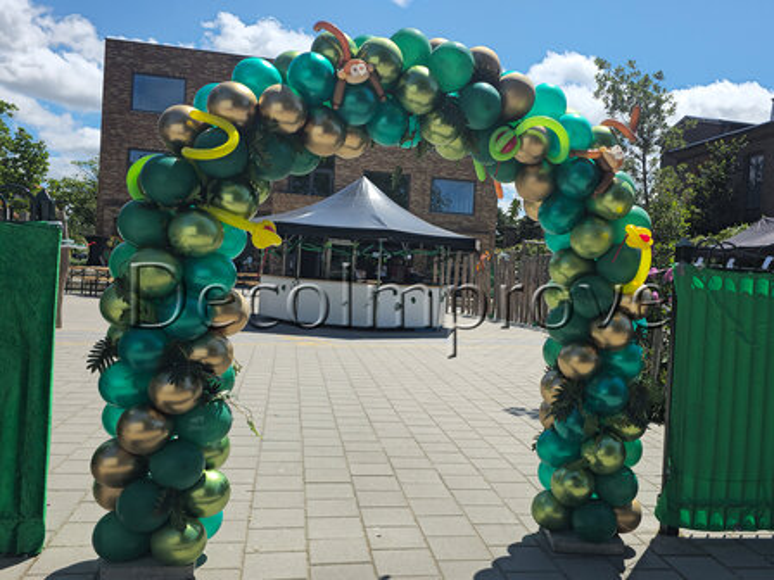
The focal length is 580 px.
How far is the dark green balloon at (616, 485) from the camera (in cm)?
330.5
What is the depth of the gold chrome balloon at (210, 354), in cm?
285.9
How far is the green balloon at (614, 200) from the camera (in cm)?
322.9
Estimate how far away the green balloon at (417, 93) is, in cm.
304.5
